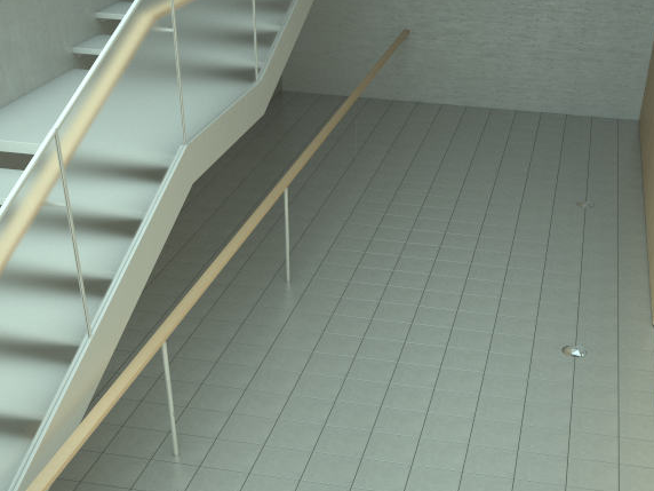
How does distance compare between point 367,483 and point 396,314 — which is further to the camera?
point 396,314

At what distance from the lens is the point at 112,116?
17.5 ft

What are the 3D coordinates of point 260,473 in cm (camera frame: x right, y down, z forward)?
(-42, 138, 591)

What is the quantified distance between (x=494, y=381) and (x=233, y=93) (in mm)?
2671

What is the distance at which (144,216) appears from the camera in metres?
5.76

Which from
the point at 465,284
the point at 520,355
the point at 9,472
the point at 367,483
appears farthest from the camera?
the point at 465,284

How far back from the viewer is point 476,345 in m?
7.48

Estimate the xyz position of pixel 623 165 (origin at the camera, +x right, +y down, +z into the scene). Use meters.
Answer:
(3.35, -0.87, 11.46)

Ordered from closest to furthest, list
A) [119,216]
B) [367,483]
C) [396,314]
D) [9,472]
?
1. [9,472]
2. [119,216]
3. [367,483]
4. [396,314]

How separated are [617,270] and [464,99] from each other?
5235 millimetres

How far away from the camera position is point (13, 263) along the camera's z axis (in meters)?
4.39

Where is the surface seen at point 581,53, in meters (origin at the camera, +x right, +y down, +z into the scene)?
(3.17, -2.29, 13.00)

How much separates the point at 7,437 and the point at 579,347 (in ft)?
15.0

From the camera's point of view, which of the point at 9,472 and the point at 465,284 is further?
the point at 465,284

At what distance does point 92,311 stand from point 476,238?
5039mm

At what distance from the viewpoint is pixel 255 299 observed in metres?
8.19

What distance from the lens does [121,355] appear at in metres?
7.30

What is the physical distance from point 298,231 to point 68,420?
16.0 feet

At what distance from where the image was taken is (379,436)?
6.30m

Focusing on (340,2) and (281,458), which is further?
(340,2)

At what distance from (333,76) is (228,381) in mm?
7612

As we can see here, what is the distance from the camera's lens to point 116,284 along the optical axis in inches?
213

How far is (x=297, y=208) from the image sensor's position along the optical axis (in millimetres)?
10093
